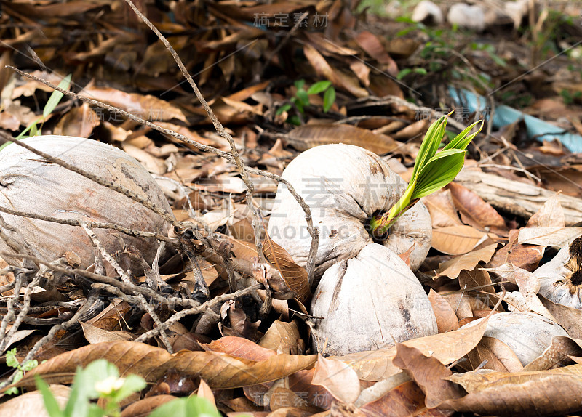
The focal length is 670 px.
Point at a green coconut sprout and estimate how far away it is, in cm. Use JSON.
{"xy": [428, 170], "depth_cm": 81.0}
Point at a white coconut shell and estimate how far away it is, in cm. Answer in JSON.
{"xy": [344, 206], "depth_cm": 85.0}
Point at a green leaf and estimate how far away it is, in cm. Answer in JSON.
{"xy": [429, 145], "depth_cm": 80.3}
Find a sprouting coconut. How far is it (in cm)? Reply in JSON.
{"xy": [351, 232], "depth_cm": 83.9}
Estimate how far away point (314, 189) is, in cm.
85.5
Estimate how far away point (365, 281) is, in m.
0.76
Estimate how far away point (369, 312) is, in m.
0.75
